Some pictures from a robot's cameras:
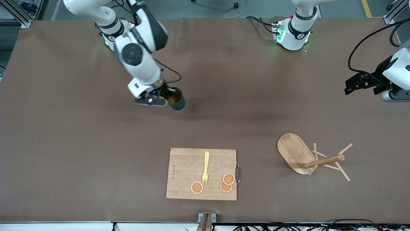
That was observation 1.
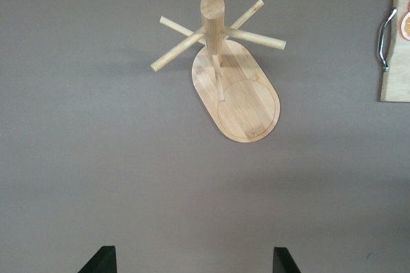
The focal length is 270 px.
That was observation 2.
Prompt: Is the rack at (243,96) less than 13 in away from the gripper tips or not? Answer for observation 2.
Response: No.

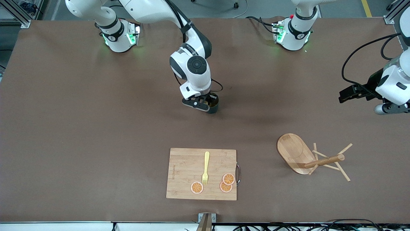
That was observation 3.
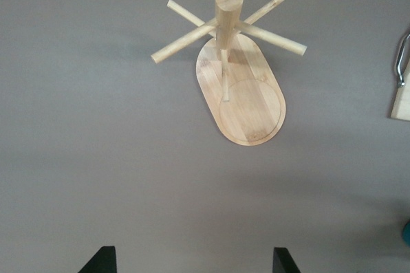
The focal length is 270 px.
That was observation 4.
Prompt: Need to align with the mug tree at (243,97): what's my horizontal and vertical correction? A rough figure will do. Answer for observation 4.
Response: 3 in right and 6 in up.

